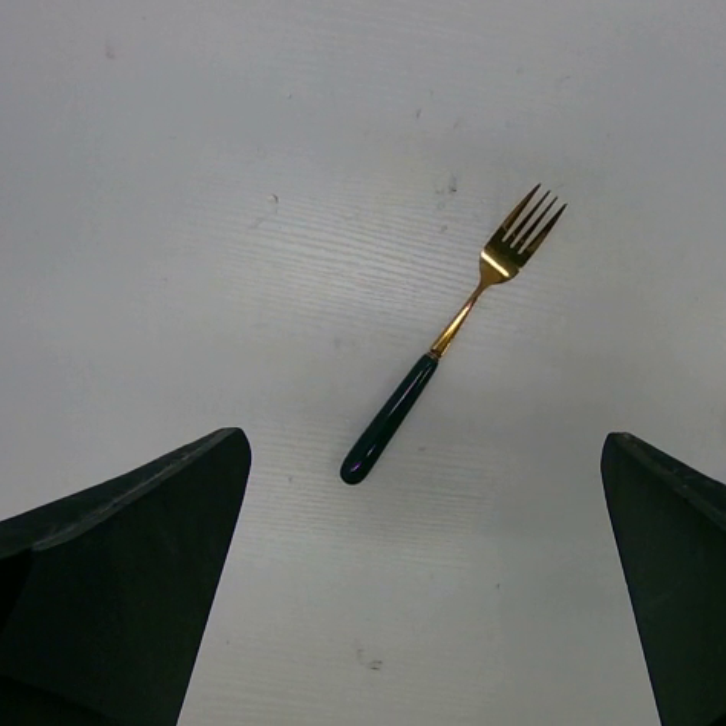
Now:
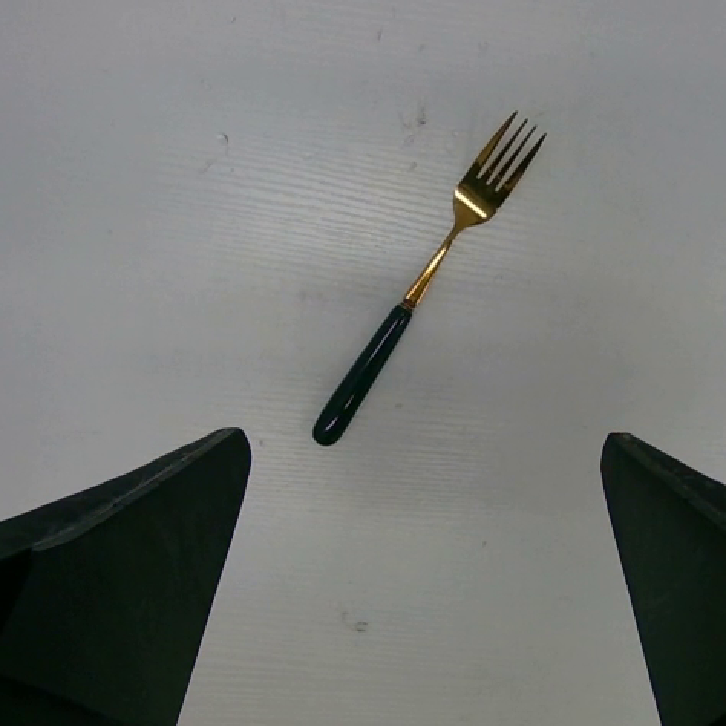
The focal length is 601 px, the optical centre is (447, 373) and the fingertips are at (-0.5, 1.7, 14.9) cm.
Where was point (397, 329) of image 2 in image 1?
[423, 377]
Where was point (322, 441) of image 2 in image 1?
[348, 480]
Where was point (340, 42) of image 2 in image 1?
[383, 118]
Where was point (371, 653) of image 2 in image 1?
[383, 692]
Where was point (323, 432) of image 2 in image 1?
[350, 472]
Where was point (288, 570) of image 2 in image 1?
[308, 605]
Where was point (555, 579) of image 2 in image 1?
[564, 621]
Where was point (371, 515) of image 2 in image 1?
[390, 554]
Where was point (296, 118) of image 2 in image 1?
[340, 183]
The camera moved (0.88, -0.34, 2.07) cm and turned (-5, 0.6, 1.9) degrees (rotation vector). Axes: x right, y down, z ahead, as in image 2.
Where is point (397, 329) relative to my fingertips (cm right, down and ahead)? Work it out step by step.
Match in image 1: (423, 377)
Lens distortion: small
Corrected for the turn = (423, 377) rotated by (5, -0.6, -1.9) degrees = (416, 325)
Parallax in x = 416 - 397 = 19 px
Pixels from centre = 416 - 447 = -31 px
Depth = (focal length * move right - pixels from centre * move ahead) / parallax = (601 * 0.88 - (-31) * 2.07) / 19 = (528.88 - (-64.17)) / 19 = 593.05 / 19 = 31.2 cm
Right of the camera = (x - centre x) * depth / focal length = (397 - 447) * 31.2 / 601 = -2.6 cm
Down from the camera = (y - centre y) * depth / focal length = (329 - 373) * 31.2 / 601 = -2.3 cm
Offset = (right, down, depth) - fingertips = (-2.6, -2.3, 31.2) - (-0.5, 1.7, 14.9) = (-2.1, -4.0, 16.3) cm
Is that point where the fingertips would close? no
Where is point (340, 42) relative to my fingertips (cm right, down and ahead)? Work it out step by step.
Match in image 1: (383, 118)
Lens distortion: small
Corrected for the turn = (383, 118) rotated by (5, -0.6, -1.9) degrees = (364, 56)
Parallax in x = 364 - 340 = 24 px
Pixels from centre = 364 - 447 = -83 px
Depth = (focal length * move right - pixels from centre * move ahead) / parallax = (601 * 0.88 - (-83) * 2.07) / 24 = (528.88 - (-171.81)) / 24 = 700.69 / 24 = 29.2 cm
Right of the camera: about -5.2 cm
Down from the camera: about -16.3 cm
Offset = (right, down, depth) - fingertips = (-5.2, -16.3, 29.2) - (-0.5, 1.7, 14.9) = (-4.7, -18.0, 14.3) cm
Is that point where the fingertips would close? no
